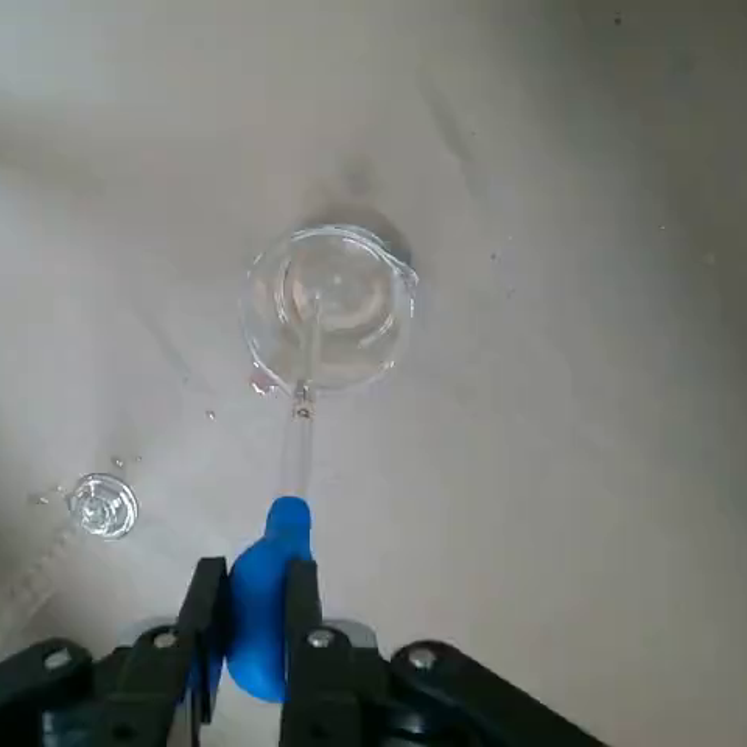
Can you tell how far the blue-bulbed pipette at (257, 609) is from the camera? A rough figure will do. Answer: 138 mm, roughly.
